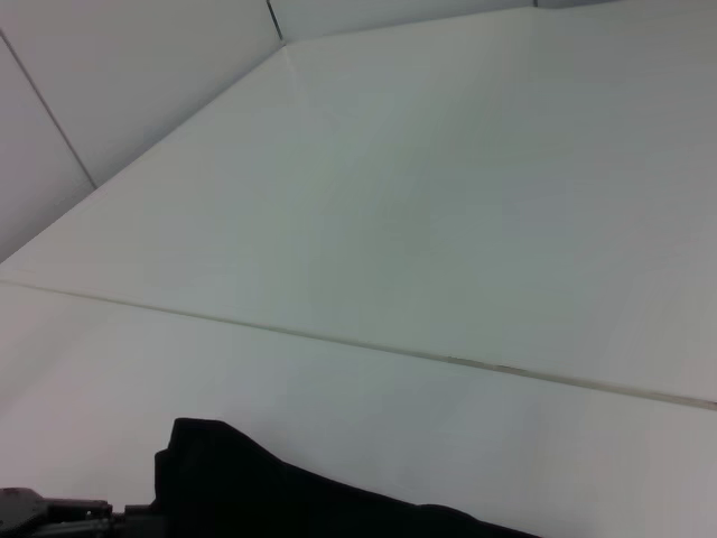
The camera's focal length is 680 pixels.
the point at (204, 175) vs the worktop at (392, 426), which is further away the point at (204, 175)
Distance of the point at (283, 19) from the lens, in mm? 1032 millimeters
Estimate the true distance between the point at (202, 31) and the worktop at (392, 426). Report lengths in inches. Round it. 29 inches
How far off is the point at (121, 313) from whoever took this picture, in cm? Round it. 57 centimeters
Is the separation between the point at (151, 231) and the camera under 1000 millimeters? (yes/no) yes
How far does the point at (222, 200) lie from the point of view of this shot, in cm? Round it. 69 centimeters
